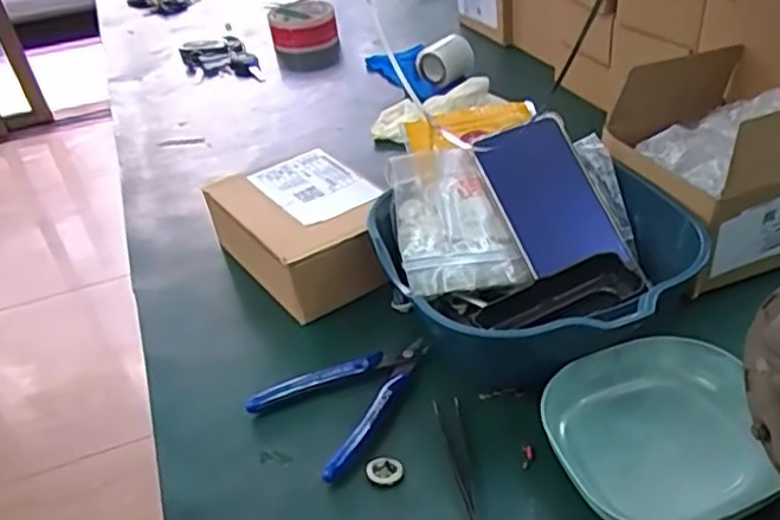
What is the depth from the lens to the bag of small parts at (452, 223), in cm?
52.3
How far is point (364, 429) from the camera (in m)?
0.467
